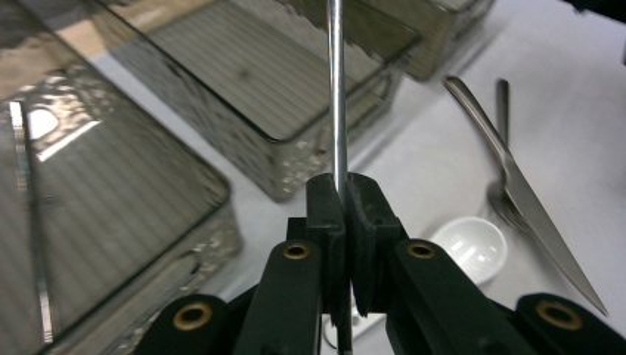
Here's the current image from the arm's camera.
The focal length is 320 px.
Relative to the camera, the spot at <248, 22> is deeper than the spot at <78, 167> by 0.111m.
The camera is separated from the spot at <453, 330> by 0.050m.
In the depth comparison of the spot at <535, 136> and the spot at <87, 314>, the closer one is the spot at <87, 314>.
